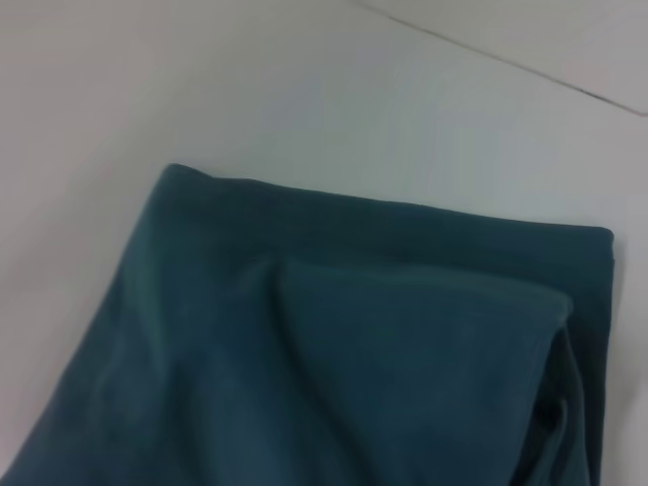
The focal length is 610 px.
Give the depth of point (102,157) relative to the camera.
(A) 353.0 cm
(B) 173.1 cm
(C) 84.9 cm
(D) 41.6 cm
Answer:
(D)
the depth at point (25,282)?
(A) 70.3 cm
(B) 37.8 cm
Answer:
(B)
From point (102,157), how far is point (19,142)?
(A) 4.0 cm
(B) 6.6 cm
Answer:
(B)
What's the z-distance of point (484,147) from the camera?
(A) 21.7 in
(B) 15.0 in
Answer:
(B)
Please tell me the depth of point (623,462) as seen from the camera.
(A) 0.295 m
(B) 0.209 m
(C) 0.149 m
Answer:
(A)
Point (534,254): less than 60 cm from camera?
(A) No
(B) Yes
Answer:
(B)
